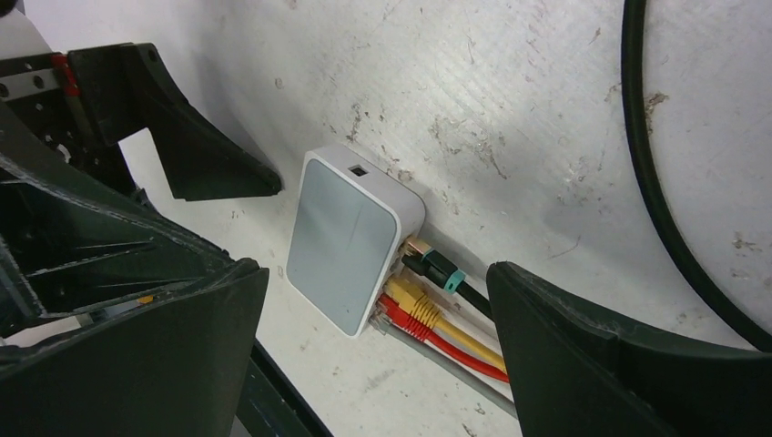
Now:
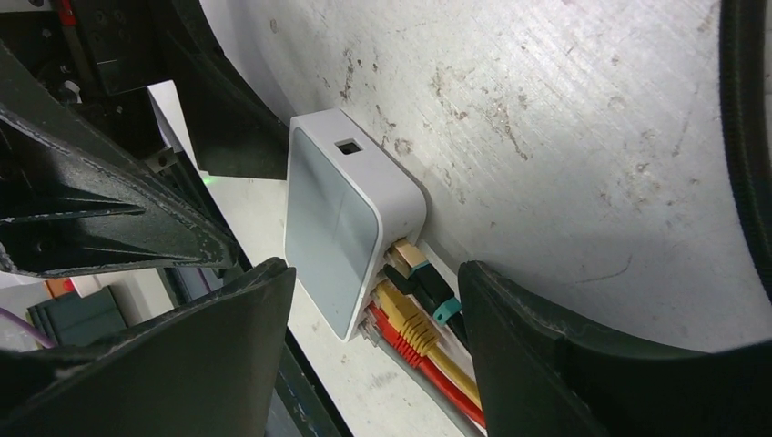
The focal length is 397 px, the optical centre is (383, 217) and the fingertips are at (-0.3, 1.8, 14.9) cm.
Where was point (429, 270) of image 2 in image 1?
[436, 254]
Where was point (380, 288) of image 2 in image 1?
[391, 280]
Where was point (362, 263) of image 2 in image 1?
[378, 261]
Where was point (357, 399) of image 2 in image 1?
[349, 407]
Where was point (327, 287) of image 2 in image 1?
[337, 290]
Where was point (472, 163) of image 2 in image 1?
[465, 184]
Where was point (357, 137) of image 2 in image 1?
[365, 165]
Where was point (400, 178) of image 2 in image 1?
[407, 193]
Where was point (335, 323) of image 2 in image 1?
[345, 322]
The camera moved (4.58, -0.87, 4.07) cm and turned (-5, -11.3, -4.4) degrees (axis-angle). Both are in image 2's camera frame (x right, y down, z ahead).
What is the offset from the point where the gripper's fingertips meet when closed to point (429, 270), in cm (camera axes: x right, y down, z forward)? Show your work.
In image 1: (436, 254)
Lens distortion: small
Without the rotation = (436, 254) rotated by (5, 11.3, 4.4) degrees = (517, 227)
Disparity in x = 517 − 429 = 88 px
Pixels from centre = 517 − 383 = 134 px
Depth = (focal length × move right − pixels from centre × move ahead) / disparity = (397 × 4.58 − 134 × 4.07) / 88 = (1818.26 − 545.38) / 88 = 1272.88 / 88 = 14.5 cm
Right of the camera = (x − centre x) × depth / focal length = (429 − 383) × 14.5 / 397 = 1.7 cm
Down from the camera = (y − centre y) × depth / focal length = (270 − 217) × 14.5 / 397 = 1.9 cm
Offset = (right, down, depth) − fingertips = (1.7, 1.9, 14.5) − (-0.3, 1.8, 14.9) = (2.0, 0.1, -0.4) cm
Between the fingers? yes
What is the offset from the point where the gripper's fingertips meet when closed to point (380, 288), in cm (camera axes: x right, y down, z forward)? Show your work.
In image 1: (391, 280)
Lens distortion: small
Without the rotation = (391, 280) rotated by (5, 11.3, 4.4) degrees = (467, 249)
Disparity in x = 467 − 380 = 87 px
Pixels from centre = 467 − 383 = 84 px
Depth = (focal length × move right − pixels from centre × move ahead) / disparity = (397 × 4.58 − 84 × 4.07) / 87 = (1818.26 − 341.88) / 87 = 1476.38 / 87 = 17.0 cm
Right of the camera = (x − centre x) × depth / focal length = (380 − 383) × 17.0 / 397 = -0.1 cm
Down from the camera = (y − centre y) × depth / focal length = (288 − 217) × 17.0 / 397 = 3.0 cm
Offset = (right, down, depth) − fingertips = (-0.1, 3.0, 17.0) − (-0.3, 1.8, 14.9) = (0.2, 1.2, 2.1) cm
Between the fingers? no
